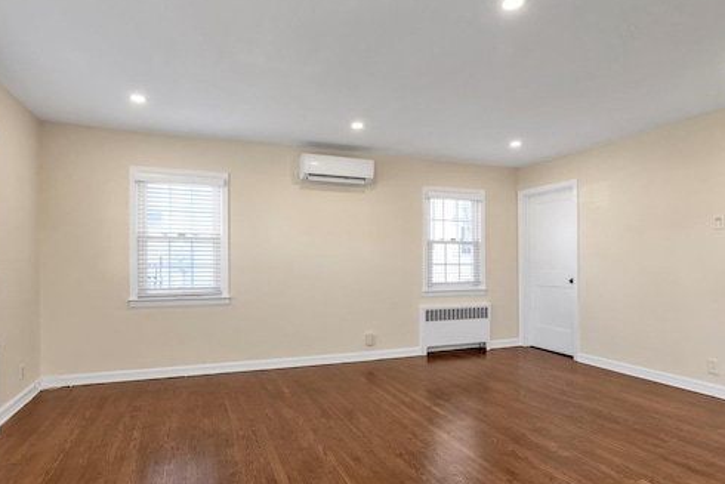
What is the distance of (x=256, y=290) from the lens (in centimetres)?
457

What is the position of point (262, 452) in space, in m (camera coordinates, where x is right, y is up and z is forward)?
(-0.66, -1.37, 2.57)

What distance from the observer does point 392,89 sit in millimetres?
3315

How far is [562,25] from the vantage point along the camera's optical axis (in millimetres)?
2482

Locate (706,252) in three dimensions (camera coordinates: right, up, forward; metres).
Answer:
(3.15, -0.11, 3.97)

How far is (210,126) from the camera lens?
13.3 ft

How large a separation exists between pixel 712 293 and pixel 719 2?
2.72 m

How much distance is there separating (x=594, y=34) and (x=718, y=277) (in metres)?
2.72

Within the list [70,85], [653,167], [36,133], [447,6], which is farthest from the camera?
[653,167]

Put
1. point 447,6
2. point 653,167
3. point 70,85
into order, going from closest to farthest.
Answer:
point 447,6, point 70,85, point 653,167

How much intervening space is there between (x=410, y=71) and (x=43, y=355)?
4.21 meters

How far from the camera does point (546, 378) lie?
14.3ft

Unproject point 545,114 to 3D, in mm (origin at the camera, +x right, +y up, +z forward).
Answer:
(1661, 1160, 3927)

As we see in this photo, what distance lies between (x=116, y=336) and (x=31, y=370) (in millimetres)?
726

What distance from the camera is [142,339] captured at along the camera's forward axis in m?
4.09

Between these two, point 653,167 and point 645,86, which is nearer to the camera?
point 645,86

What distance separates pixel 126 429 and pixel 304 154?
3.18 m

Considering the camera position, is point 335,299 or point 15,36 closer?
point 15,36

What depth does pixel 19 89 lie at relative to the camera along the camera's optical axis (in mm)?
3127

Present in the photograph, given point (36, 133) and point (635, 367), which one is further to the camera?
point (635, 367)

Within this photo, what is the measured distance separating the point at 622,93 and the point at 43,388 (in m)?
5.76

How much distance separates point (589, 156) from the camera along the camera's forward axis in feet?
16.7

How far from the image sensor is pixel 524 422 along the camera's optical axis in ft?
10.3
